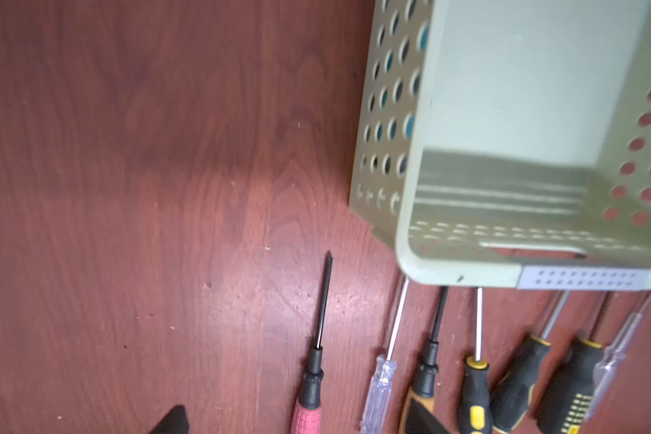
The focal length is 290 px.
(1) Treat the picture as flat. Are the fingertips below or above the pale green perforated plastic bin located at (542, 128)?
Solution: below
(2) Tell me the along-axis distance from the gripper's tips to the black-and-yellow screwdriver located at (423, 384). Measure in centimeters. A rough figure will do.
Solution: 10
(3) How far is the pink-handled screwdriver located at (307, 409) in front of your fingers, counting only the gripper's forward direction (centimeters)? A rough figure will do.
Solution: 8
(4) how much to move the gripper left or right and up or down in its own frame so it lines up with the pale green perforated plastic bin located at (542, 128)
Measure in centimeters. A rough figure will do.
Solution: 17 to the right / 6 up
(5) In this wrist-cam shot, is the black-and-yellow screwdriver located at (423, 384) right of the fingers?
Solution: yes
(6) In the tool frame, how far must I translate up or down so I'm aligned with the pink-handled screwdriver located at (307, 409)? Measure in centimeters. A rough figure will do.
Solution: 12 down
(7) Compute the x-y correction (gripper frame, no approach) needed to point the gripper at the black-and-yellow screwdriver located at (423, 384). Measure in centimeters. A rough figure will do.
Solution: 10 to the right / 11 down
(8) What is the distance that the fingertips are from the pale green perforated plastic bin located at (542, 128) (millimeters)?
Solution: 233
